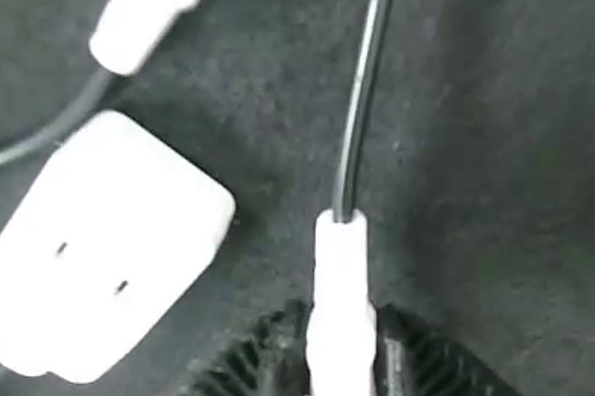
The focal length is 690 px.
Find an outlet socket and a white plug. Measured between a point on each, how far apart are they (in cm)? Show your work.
Outlet socket: pixel (96, 252), depth ~ 11.7 cm
White plug: pixel (343, 267), depth ~ 11.8 cm
Difference in the image plane ~ 4.2 cm
Depth difference = 11.8 - 11.7 = 0.1 cm
Total distance = sqrt(difference in the image plane**2 + depth difference**2) = sqrt(4.2**2 + 0.1**2) = 4.2 cm
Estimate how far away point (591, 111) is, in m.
0.118
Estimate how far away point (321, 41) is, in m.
0.114
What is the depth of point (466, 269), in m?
0.137
